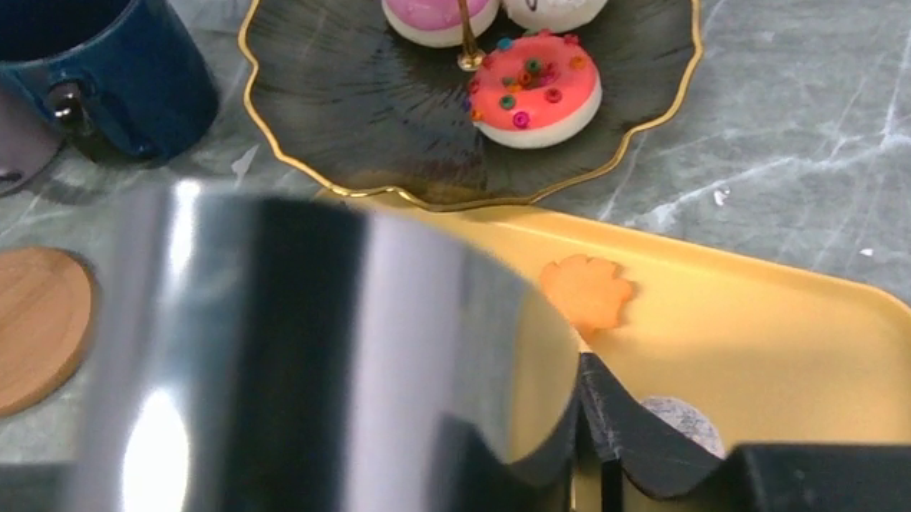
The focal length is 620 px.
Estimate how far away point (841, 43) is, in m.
0.37
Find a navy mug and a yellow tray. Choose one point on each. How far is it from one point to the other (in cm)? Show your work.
Navy mug: pixel (65, 23), depth ≈ 33.4 cm
Yellow tray: pixel (788, 347), depth ≈ 28.7 cm
Offset across the image ≈ 40.9 cm
Depth offset = 33.4 - 28.7 = 4.7 cm
Total distance = √(offset across the image² + depth offset²) = √(40.9² + 4.7²) = 41.2 cm
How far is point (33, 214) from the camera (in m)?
0.34
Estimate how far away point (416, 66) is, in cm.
35.1
